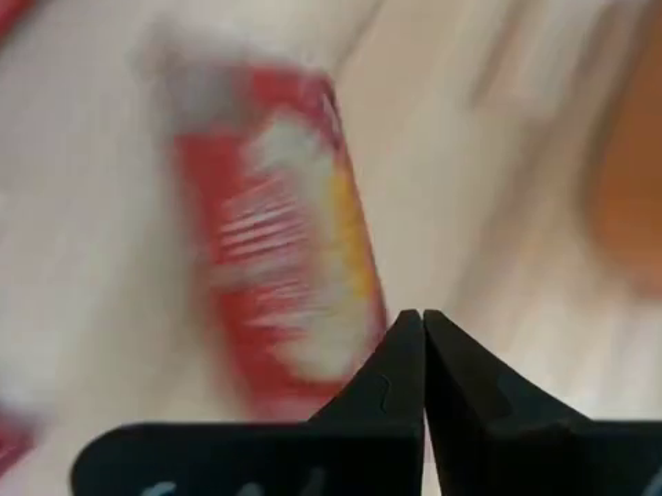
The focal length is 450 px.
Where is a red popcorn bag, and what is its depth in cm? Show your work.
Position in the image: (258, 145)
Opposite edges: (199, 243), (359, 204)
Apparent size = √((359 − 199)² + (243 − 204)²) = 165 px
Real size ≈ 7.5 cm
Distance = focal length × real size / apparent size = 450 × 7.5 / 165 = 20.5 cm
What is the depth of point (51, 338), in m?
0.18
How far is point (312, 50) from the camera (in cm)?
22.2
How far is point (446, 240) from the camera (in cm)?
25.5
